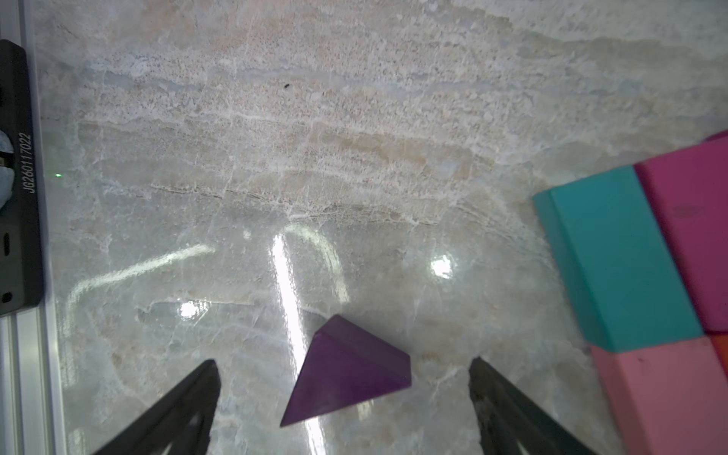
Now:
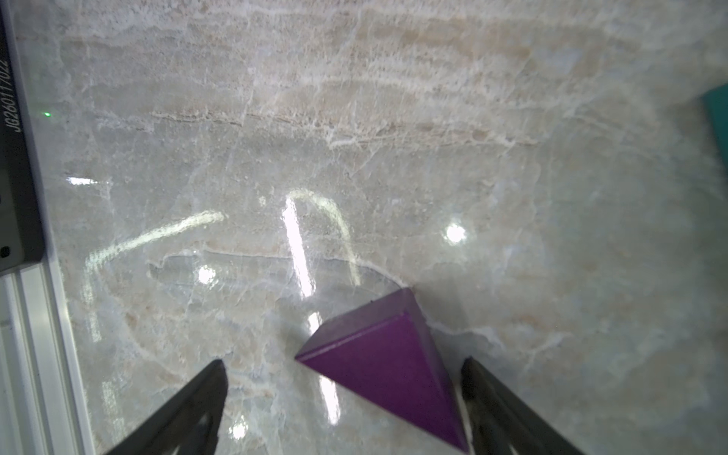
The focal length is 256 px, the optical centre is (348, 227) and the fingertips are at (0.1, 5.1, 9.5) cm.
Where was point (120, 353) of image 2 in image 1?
[103, 390]
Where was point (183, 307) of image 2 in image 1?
[164, 347]
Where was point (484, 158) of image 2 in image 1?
[398, 232]
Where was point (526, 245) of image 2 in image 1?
[429, 298]
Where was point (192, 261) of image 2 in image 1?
[175, 307]
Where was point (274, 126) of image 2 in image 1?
[247, 200]
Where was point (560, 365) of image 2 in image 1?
[457, 392]
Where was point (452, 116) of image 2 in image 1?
[376, 201]
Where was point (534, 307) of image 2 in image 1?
[437, 346]
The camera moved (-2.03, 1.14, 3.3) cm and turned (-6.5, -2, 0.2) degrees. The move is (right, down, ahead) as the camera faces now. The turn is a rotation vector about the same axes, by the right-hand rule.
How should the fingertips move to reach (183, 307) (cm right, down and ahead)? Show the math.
In image 1: (164, 347)
Lens distortion: small
With the camera's turn undone = (164, 347) rotated by (6.5, 2, -0.2) degrees = (185, 312)
Disparity in y = 312 - 307 = 5 px, too small to triangulate
Depth by eye ≈ 13.1 cm
Right of the camera ≈ -8.4 cm
Down from the camera ≈ 3.8 cm
Offset = (right, down, depth) - fingertips = (-8.4, 3.8, 13.1) - (0.1, 5.1, 9.5) = (-8.5, -1.3, 3.6) cm
Between the fingers? no
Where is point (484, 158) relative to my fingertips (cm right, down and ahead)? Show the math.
In image 1: (398, 232)
Lens distortion: small
With the camera's turn undone = (398, 232) rotated by (6.5, 2, -0.2) degrees = (408, 203)
Disparity in x = 408 - 484 = -76 px
Pixels from centre = 408 - 348 = 60 px
Depth = (focal length · move right - pixels from centre · move ahead) / disparity = (256 · (-2.03) - 60 · 3.3) / (-76) = (-519.68 - 198) / (-76) = -717.68 / (-76) = 9.4 cm
Right of the camera ≈ 5.1 cm
Down from the camera ≈ -2.4 cm
Offset = (right, down, depth) - fingertips = (5.1, -2.4, 9.4) - (0.1, 5.1, 9.5) = (5.0, -7.5, -0.1) cm
Between the fingers? no
